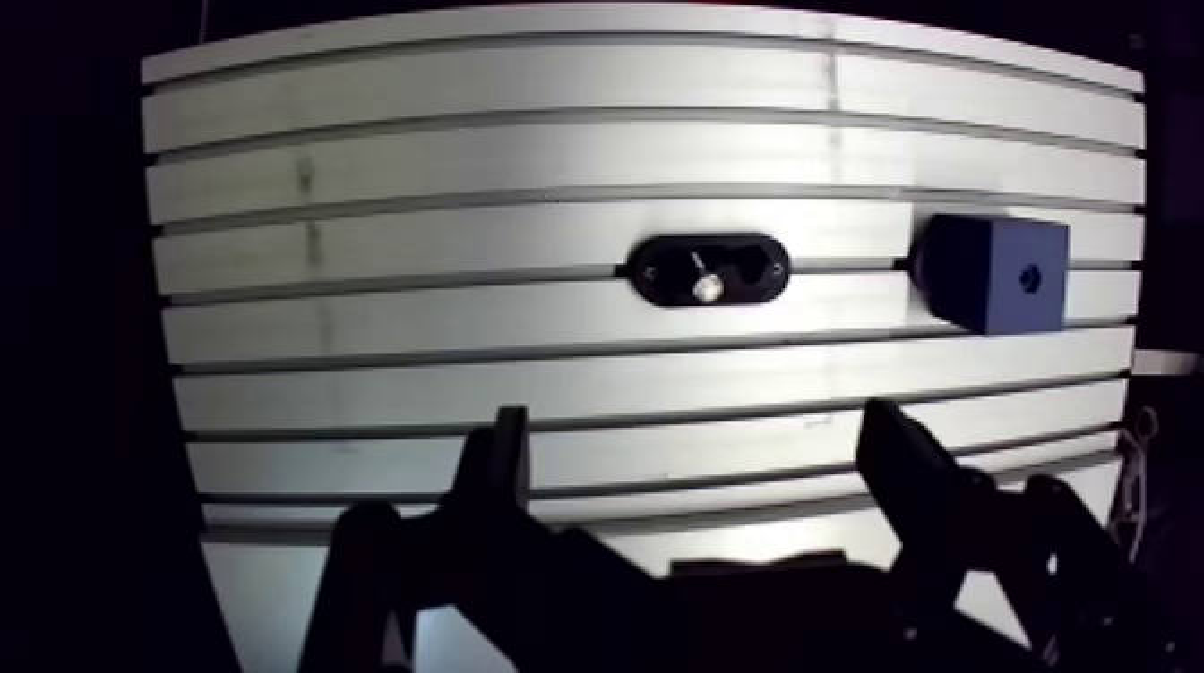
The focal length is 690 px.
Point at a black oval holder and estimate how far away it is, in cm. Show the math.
Location: (753, 271)
Opposite edges: (617, 272), (789, 267)
Span in the image = sqrt((789 - 617)^2 + (272 - 267)^2) = 172 px
Real span ≈ 11.2 cm
Depth = focal length * real span / span in the image = 690 * 11.2 / 172 = 44.9 cm
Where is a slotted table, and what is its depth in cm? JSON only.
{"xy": [450, 215], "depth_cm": 41.8}
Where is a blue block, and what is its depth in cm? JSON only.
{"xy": [982, 269], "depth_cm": 38.3}
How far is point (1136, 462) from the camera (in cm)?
49.3
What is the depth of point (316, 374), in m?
0.436
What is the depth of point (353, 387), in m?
0.440
